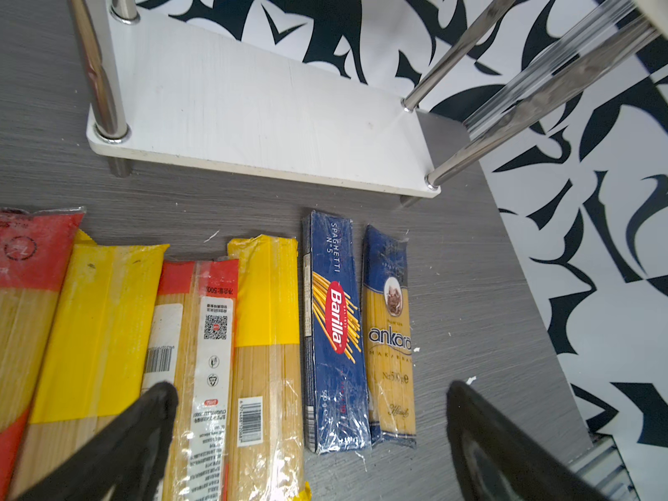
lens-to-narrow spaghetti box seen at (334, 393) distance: 311mm
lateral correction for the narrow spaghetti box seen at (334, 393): right
